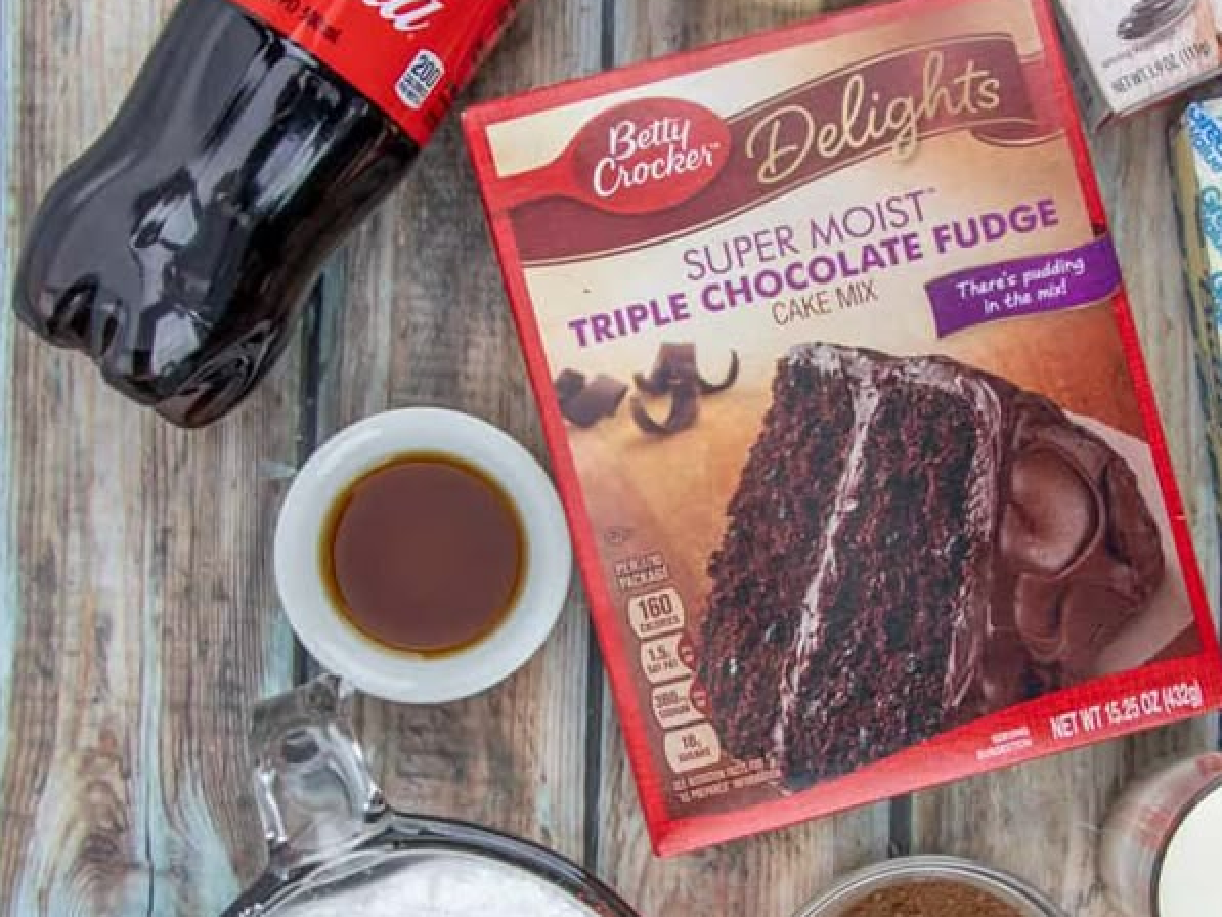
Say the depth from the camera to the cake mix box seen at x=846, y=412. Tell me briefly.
Somewhere near 607 millimeters.
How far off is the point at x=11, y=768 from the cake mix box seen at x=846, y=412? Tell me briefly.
230 millimeters or so.
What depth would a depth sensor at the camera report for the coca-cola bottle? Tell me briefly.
Somewhere near 563 millimeters.
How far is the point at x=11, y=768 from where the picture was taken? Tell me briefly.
About 625 millimeters.
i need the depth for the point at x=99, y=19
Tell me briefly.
Maybe 619 millimeters.
